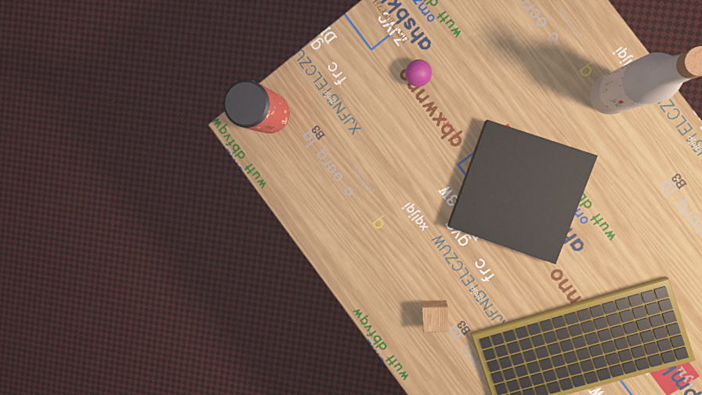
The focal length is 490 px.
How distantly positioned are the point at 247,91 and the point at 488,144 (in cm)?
35.9

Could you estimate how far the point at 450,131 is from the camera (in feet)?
2.522

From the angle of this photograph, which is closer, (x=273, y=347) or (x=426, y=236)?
(x=426, y=236)

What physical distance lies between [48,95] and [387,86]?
4.418 feet

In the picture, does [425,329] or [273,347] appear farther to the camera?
[273,347]

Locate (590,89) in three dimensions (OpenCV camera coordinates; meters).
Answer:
(0.358, -0.161, 0.740)

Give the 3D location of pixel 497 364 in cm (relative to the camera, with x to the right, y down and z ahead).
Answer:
(22.6, 25.7, 76.4)

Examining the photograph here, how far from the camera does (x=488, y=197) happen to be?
0.742m

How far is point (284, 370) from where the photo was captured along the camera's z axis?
5.154 feet

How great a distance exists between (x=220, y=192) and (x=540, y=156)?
1.084 metres

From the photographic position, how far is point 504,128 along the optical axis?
0.733m

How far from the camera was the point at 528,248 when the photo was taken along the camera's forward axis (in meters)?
0.739

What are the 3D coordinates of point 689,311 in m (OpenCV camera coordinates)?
(0.508, 0.171, 0.742)

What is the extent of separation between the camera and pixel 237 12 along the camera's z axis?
1.522m

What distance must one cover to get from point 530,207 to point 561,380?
0.271 meters

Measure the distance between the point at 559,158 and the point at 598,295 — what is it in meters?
0.220

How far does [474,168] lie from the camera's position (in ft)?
2.434

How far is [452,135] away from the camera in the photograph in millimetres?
769

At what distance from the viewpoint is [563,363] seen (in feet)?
2.466

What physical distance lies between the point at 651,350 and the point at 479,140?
40.3 cm
